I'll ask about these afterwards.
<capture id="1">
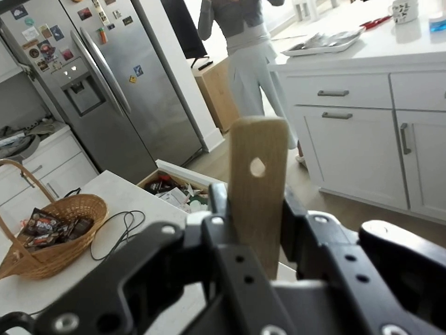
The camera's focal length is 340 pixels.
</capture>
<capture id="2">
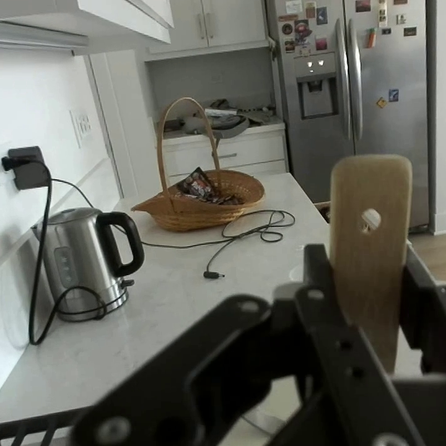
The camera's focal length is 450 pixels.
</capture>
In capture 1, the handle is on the right.
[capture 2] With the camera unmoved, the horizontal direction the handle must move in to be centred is right.
